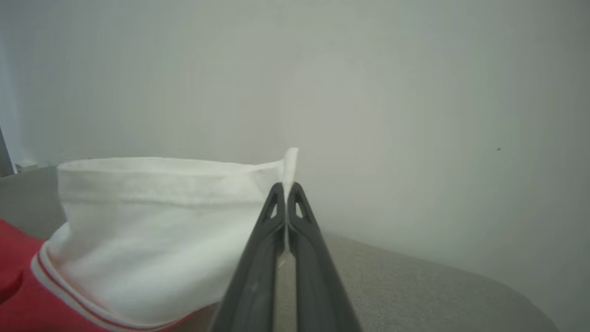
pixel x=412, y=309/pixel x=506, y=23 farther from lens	pixel x=506, y=23
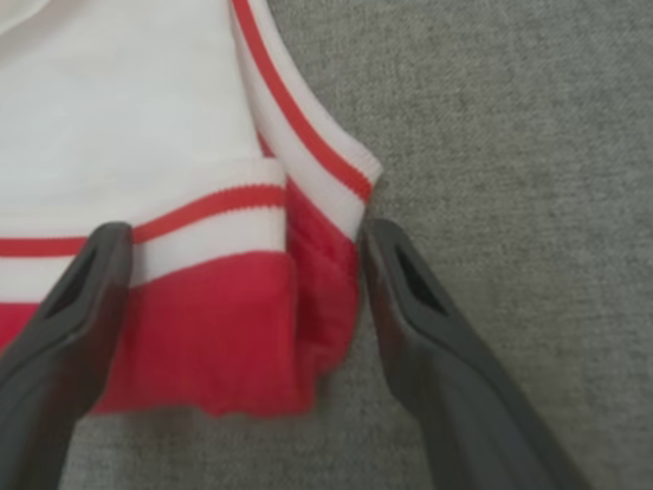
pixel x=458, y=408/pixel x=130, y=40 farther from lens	pixel x=130, y=40
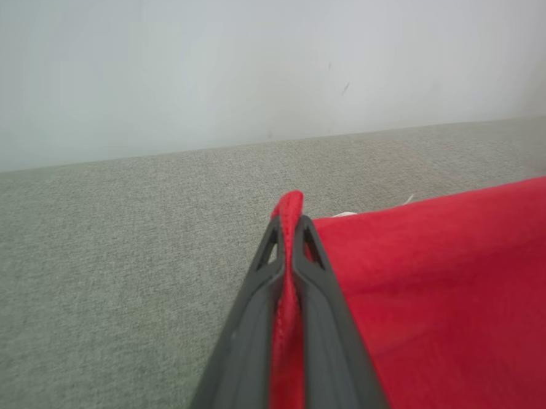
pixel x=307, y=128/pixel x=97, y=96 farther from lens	pixel x=307, y=128
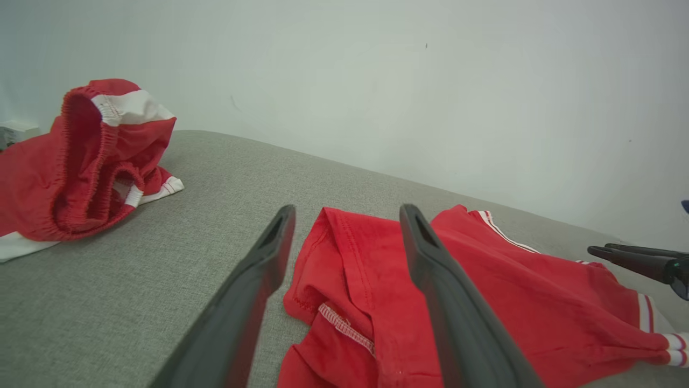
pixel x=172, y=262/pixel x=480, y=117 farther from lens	pixel x=480, y=117
